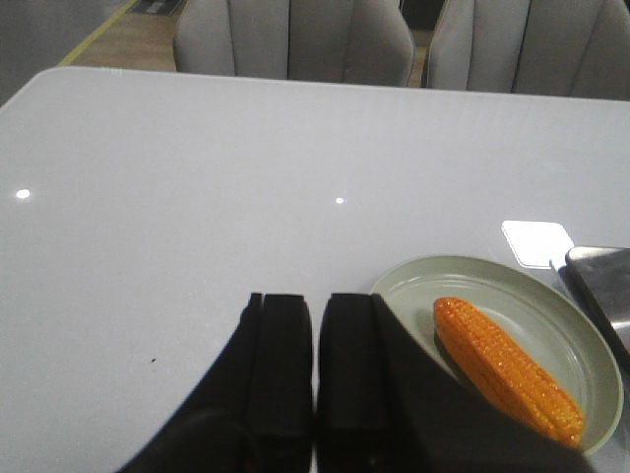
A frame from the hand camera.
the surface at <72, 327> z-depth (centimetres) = 39.7
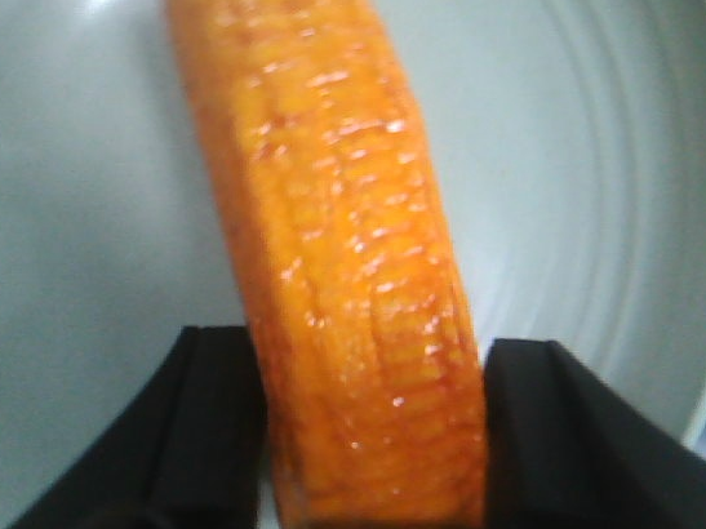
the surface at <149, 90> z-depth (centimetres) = 13.0
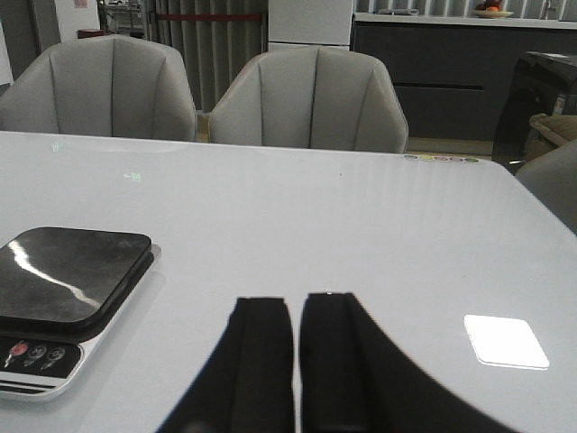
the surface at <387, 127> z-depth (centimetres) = 101.9
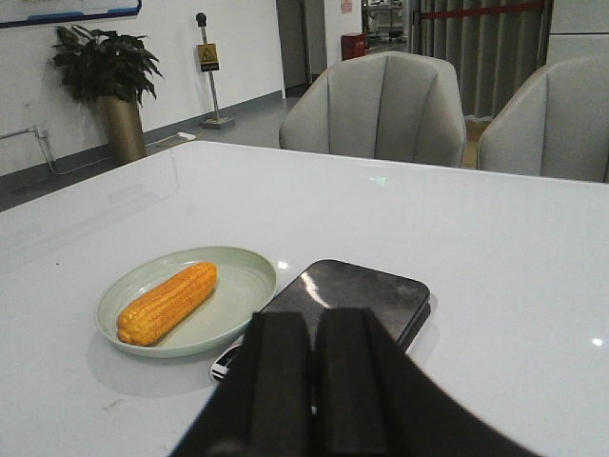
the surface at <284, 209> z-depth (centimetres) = 76.7
